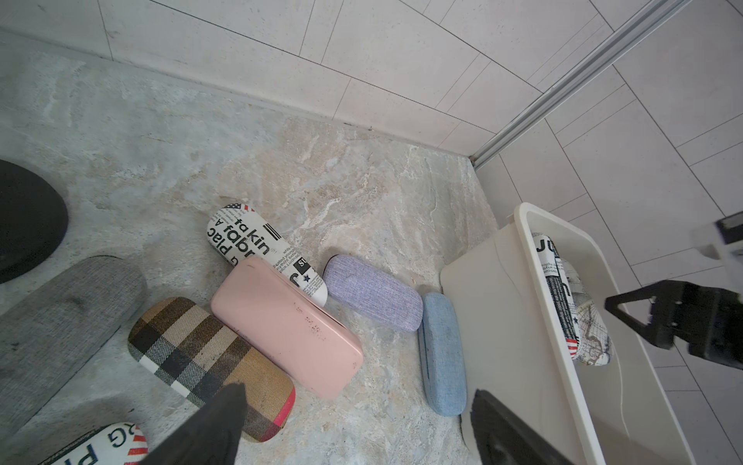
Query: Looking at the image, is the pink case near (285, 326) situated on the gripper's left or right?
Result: left
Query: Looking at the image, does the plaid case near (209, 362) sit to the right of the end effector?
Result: nope
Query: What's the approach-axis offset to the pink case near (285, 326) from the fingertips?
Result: 138 millimeters
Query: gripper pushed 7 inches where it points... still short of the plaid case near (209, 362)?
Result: nope
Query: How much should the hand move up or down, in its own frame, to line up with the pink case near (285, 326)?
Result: 102 millimeters down
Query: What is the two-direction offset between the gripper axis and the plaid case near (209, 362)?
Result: 136 millimeters left, 105 millimeters down
